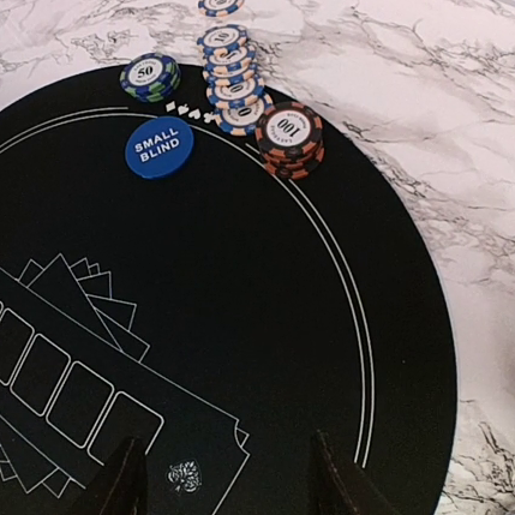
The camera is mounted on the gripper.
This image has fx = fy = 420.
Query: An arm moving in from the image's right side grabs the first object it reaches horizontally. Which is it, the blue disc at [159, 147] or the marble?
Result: the marble
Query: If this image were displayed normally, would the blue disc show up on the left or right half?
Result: left
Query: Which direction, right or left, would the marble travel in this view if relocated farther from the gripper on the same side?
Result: right
